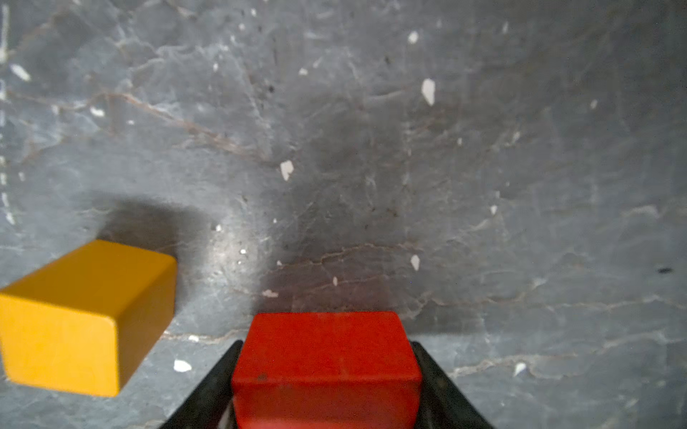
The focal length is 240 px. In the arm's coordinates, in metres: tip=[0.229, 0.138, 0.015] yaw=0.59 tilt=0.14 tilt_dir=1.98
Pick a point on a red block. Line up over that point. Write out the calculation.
Red block: pixel (327, 371)
Spot straight below the gripper: (335, 352)
Gap right in the picture ≈ -0.002 m
Gap up in the picture ≈ 0.012 m (measured parallel to the ground, though from here the point appears below the landing spot)
Picture right, in the arm's axes = (cos(yaw), sin(yaw)) = (cos(0.59), sin(0.59)) = (0.831, 0.556)
Picture up, in the arm's axes = (-sin(yaw), cos(yaw)) = (-0.556, 0.831)
Move = gap right × picture right + gap up × picture up = -0.002 × (0.831, 0.556) + 0.012 × (-0.556, 0.831) = (-0.008, 0.009) m
New position = tip + move = (0.229, 0.138) + (-0.008, 0.009) = (0.221, 0.147) m
Length of the move = √((-0.008)² + 0.009²) = 0.012 m
Lined up before the move (within 0.02 m)? 0.012 < 0.02, so yes
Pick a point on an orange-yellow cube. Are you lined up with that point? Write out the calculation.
Orange-yellow cube: pixel (87, 313)
Spot straight below the gripper: (335, 352)
Gap right in the picture ≈ -0.064 m
Gap up in the picture ≈ 0.036 m
Picture right, in the arm's axes = (cos(yaw), sin(yaw)) = (cos(0.59), sin(0.59)) = (0.831, 0.556)
Picture up, in the arm's axes = (-sin(yaw), cos(yaw)) = (-0.556, 0.831)
Move = gap right × picture right + gap up × picture up = -0.064 × (0.831, 0.556) + 0.036 × (-0.556, 0.831) = (-0.073, -0.006) m
New position = tip + move = (0.229, 0.138) + (-0.073, -0.006) = (0.156, 0.132) m
Length of the move = √((-0.073)² + (-0.006)²) = 0.073 m
Lined up (within 0.02 m)? 0.073 ≥ 0.02, so no
